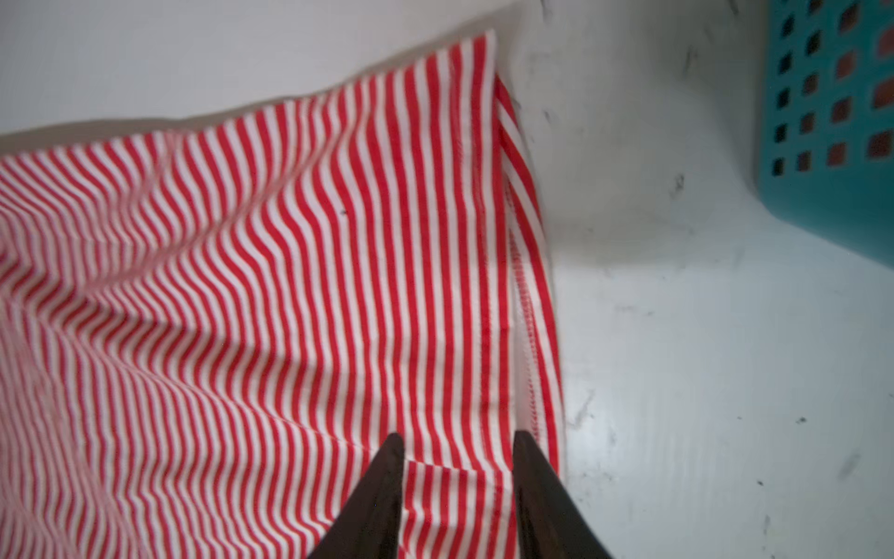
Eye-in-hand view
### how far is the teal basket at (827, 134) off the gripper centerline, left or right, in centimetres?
10.5 cm right to line up with the teal basket.

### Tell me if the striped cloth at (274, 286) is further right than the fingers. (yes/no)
no

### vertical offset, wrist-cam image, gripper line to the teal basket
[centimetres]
Nudge it 8.0 cm up.

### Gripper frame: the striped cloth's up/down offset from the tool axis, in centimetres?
Looks like 0.5 cm up.

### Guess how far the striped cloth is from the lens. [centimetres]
It's roughly 16.9 cm from the lens.

